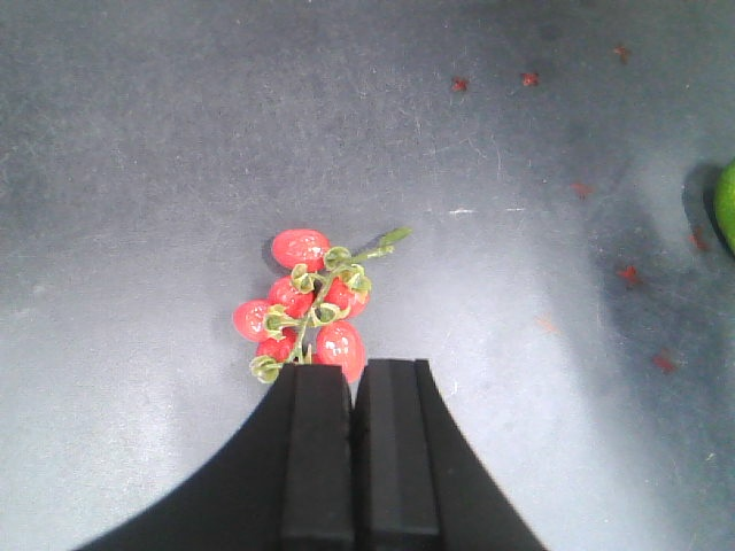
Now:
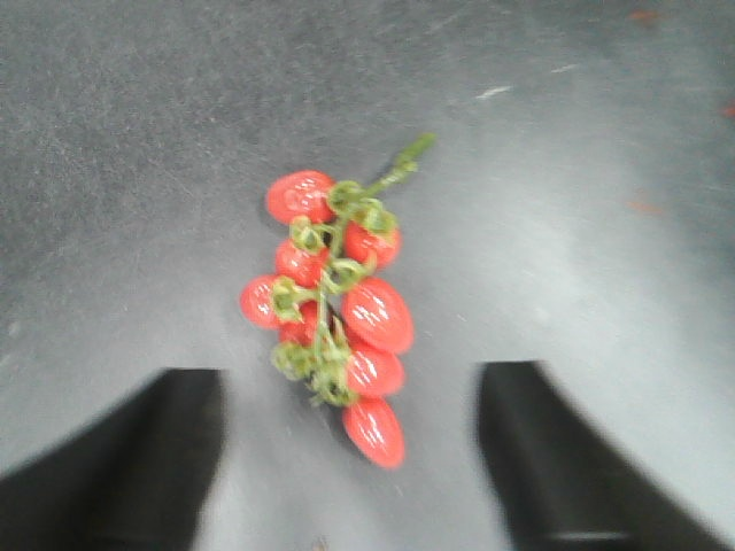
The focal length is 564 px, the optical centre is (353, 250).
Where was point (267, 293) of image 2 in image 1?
[260, 313]
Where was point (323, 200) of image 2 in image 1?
[319, 255]
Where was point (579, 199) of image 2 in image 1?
[504, 307]
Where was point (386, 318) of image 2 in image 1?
[346, 354]
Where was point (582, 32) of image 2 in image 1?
[534, 187]
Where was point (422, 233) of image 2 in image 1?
[383, 301]
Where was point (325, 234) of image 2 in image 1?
[316, 282]
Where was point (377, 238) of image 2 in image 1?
[353, 294]
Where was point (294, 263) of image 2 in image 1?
[284, 296]
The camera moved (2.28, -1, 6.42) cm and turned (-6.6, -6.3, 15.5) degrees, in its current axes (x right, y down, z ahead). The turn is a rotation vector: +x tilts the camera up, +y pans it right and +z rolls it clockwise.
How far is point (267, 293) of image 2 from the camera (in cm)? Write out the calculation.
In image 1: (260, 313)
Lens distortion: small
Without the rotation = (260, 313) rotated by (6.6, 6.3, -15.5) degrees = (334, 262)
Parallax in x = 334 - 267 = 67 px
Pixels from centre = 334 - 353 = -19 px
Depth = (focal length · move right - pixels from centre · move ahead) / parallax = (564 · 2.28 - (-19) · 6.42) / 67 = (1285.92 - (-121.98)) / 67 = 1407.9 / 67 = 21.0 cm
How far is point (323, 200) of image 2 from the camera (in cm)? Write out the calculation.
In image 1: (319, 255)
Lens distortion: small
Without the rotation = (319, 255) rotated by (6.6, 6.3, -15.5) degrees = (374, 191)
Parallax in x = 374 - 323 = 51 px
Pixels from centre = 374 - 353 = 21 px
Depth = (focal length · move right - pixels from centre · move ahead) / parallax = (564 · 2.28 - 21 · 6.42) / 51 = (1285.92 - 134.82) / 51 = 1151.1 / 51 = 22.6 cm
